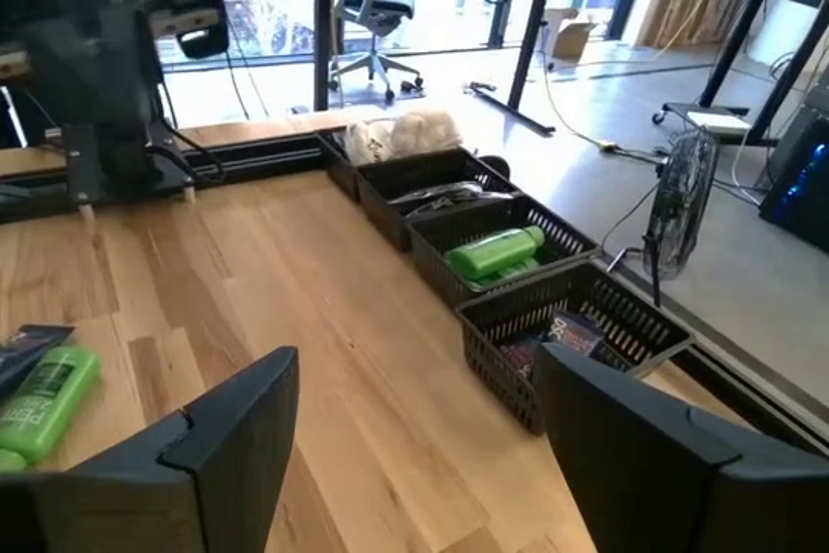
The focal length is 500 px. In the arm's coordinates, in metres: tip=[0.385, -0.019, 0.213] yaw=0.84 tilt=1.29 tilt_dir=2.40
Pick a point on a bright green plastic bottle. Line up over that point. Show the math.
Bright green plastic bottle: pixel (25, 432)
Where the gripper would land: below the image
Gap right in the image ≈ -0.223 m
Gap up in the image ≈ 0.110 m
Image right, in the arm's axes = (cos(yaw), sin(yaw)) = (cos(0.84), sin(0.84)) = (0.667, 0.745)
Image up, in the arm's axes = (-sin(yaw), cos(yaw)) = (-0.745, 0.667)
Move = gap right · image right + gap up · image up = -0.223 · (0.667, 0.745) + 0.110 · (-0.745, 0.667) = (-0.231, -0.093) m
Goal = tip + move = (0.385, -0.019) + (-0.231, -0.093) = (0.154, -0.112) m
Distance to move = √((-0.231)² + (-0.093)²) = 0.249 m
Lined up already (within 0.02 m)? 0.249 ≥ 0.02, so no
